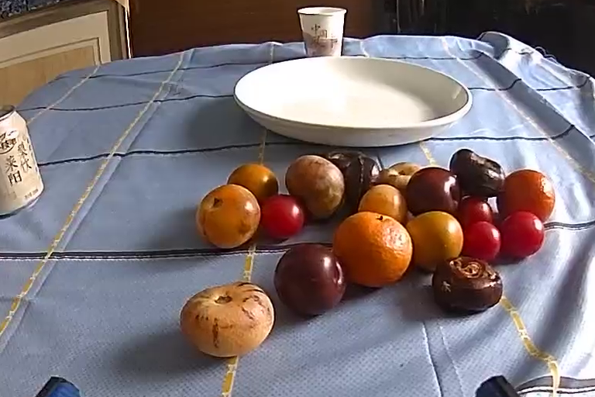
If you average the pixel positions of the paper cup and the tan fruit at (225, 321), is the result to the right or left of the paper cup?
Left
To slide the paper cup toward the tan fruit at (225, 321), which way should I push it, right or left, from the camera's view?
Left
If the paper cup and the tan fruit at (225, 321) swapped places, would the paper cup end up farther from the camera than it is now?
No
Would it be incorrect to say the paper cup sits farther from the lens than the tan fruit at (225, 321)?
No
